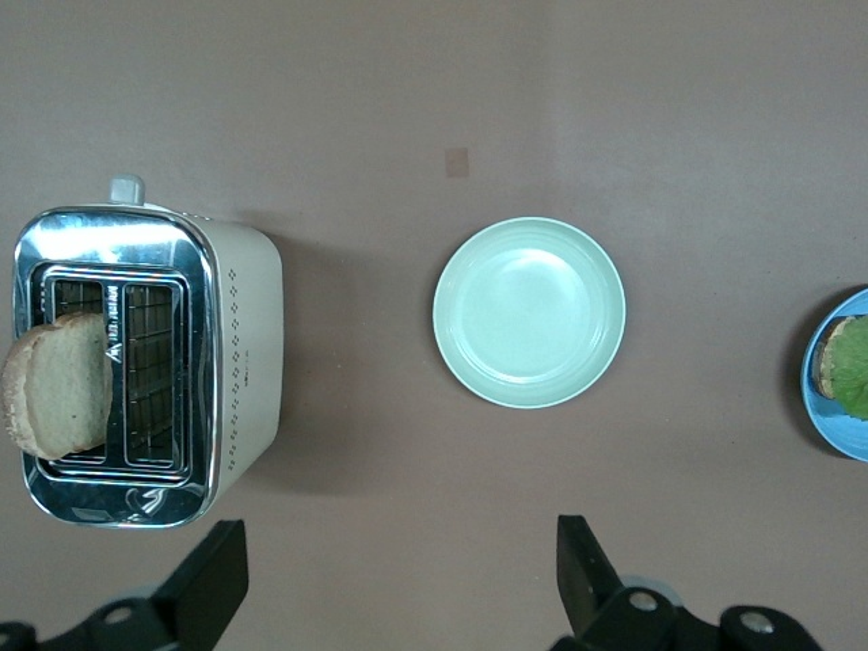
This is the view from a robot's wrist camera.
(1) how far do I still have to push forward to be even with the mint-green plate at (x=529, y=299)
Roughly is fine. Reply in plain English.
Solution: That'd be 0.40 meters.
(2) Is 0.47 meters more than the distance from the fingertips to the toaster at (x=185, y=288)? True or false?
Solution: True
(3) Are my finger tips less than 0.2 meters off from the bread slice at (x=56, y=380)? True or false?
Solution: False
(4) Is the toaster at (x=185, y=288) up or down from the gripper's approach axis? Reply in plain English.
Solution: The gripper should go up.
